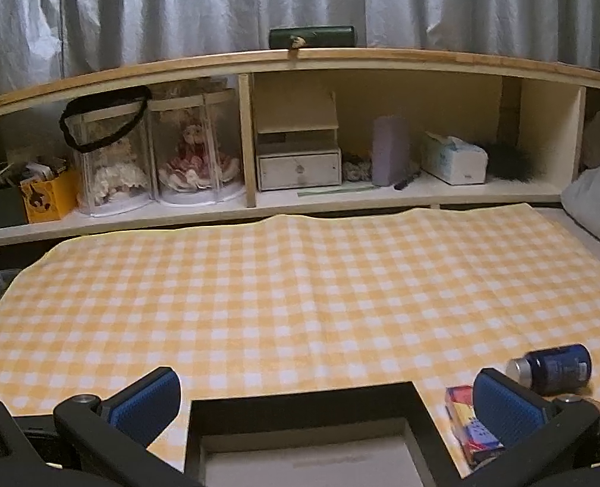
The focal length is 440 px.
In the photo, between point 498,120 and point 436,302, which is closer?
point 436,302

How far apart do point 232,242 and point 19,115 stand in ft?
2.320

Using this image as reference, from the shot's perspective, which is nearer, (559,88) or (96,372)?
(96,372)

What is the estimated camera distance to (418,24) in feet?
3.256

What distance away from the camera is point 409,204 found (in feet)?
2.806

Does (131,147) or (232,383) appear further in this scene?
(131,147)

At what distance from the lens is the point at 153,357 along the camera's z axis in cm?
50.0

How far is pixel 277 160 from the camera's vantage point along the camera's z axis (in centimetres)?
89.7

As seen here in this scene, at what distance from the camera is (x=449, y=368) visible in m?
0.474

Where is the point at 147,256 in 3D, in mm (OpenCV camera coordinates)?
(-255, 20, 713)

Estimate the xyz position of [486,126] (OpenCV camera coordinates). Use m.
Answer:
(0.481, -0.310, 1.060)

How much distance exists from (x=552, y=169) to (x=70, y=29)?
125.5cm

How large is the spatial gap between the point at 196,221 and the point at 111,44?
0.550 metres

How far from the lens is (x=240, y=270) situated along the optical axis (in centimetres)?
67.3

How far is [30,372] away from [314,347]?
0.358 meters

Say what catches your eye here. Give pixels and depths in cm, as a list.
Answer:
- black box (304, 405): 37.3 cm

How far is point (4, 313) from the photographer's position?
21.92 inches

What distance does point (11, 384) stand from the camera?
1.418 ft
